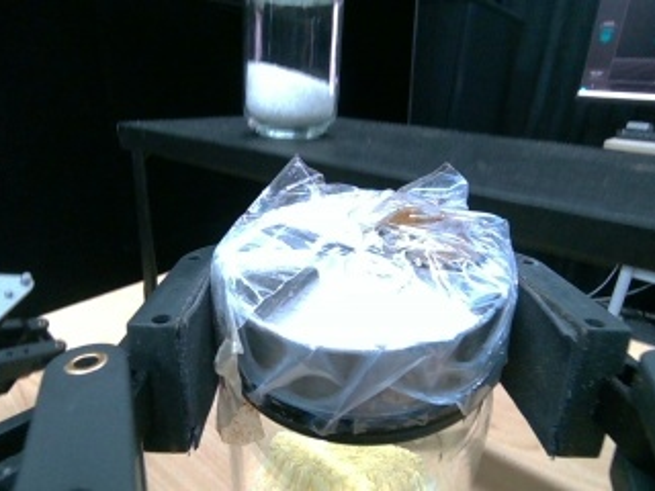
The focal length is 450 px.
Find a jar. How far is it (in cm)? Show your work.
Pixel: (291, 25)
Endpoints: (244, 67), (338, 70)
Span in pixels = √((338 - 244)² + (70 - 67)²) = 94 px
Actual span ≈ 5.6 cm
Distance = focal length × actual span / span in pixels = 450 × 5.6 / 94 = 26.8 cm
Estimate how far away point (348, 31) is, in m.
1.409
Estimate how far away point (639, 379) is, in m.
0.063
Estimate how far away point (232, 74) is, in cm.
136.5
